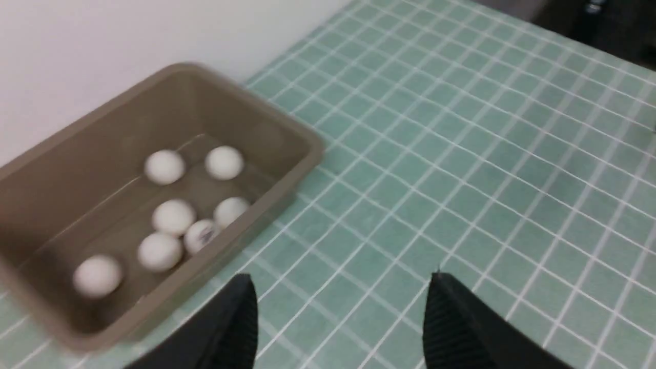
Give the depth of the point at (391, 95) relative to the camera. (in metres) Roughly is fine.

Close to 0.61 metres.

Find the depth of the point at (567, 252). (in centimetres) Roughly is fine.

I'd say 46 centimetres.

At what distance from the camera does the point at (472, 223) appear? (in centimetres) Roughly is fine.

I'd say 48 centimetres.

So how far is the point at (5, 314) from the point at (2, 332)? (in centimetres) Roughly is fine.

My estimate is 2 centimetres.

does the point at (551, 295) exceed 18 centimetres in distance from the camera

Yes.

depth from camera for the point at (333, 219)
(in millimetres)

Maybe 482 millimetres.

